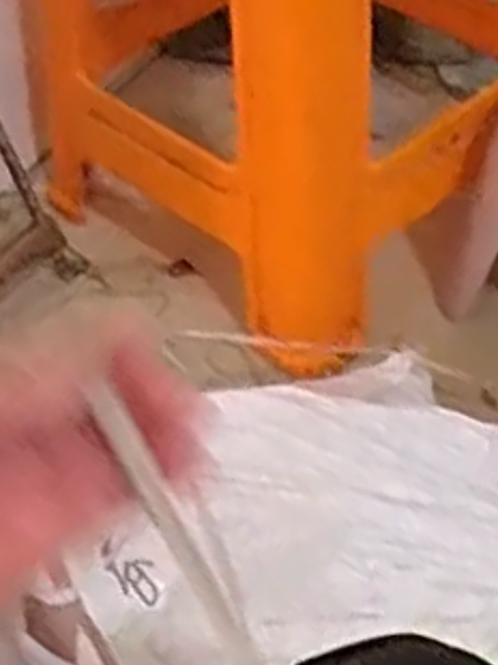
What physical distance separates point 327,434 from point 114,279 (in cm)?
37.6

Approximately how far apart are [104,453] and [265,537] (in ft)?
1.45

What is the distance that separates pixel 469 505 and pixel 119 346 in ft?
1.71

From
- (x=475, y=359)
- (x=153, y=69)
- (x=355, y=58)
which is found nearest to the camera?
(x=355, y=58)

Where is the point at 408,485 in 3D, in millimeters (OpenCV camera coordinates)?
(105, 101, 799)

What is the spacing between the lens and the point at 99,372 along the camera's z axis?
329 mm

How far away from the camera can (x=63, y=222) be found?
1.14m

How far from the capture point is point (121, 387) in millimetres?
328

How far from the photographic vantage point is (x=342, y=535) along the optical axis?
2.518ft

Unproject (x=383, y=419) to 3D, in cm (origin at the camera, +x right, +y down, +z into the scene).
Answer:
(9.2, 6.0, 83.5)

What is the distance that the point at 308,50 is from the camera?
2.631 ft

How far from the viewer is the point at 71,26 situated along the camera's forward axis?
40.61 inches

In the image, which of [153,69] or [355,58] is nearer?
[355,58]

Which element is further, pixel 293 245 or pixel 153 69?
pixel 153 69

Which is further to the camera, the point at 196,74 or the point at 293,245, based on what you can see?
the point at 196,74

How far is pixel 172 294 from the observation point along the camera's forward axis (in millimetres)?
1078

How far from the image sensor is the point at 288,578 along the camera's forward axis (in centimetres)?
74.7

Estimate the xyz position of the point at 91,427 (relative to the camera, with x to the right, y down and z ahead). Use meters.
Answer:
(-0.041, 0.025, 0.324)

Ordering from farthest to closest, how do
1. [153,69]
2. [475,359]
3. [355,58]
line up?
[153,69] → [475,359] → [355,58]

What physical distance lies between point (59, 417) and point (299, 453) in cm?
48.4

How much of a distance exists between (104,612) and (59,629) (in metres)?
0.13

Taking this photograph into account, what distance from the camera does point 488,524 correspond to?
79.5 centimetres

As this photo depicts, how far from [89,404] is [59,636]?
29.8 cm
